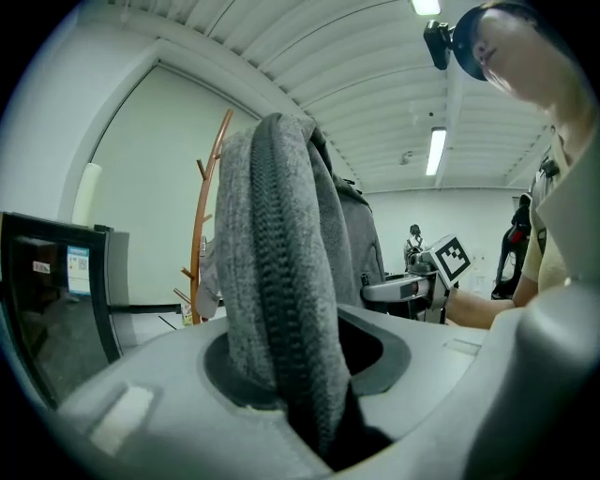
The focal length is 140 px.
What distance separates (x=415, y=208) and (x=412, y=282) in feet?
12.585

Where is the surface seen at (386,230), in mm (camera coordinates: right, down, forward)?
(2153, -193, 3235)

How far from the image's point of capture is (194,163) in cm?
96.5

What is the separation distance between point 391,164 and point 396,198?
1062 millimetres

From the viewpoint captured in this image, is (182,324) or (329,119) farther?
(329,119)

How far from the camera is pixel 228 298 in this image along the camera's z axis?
64 mm

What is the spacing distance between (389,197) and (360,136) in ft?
6.497

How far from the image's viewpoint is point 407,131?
1.534 metres

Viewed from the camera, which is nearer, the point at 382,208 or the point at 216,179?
the point at 216,179

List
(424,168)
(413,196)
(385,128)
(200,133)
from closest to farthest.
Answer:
(200,133) < (385,128) < (424,168) < (413,196)

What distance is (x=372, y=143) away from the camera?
202.8 cm

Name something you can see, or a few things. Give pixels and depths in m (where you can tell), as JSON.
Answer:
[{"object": "coat rack", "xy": [199, 225], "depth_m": 0.470}, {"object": "zippered grey fabric", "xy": [281, 309]}]

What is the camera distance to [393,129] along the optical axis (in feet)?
5.276

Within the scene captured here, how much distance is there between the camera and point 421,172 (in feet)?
7.576

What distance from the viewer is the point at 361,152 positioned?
2.309 metres

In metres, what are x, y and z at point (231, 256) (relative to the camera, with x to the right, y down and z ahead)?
(-0.034, 0.009, 0.065)

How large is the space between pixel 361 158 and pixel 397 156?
2.272 ft

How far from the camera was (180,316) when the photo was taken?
862mm
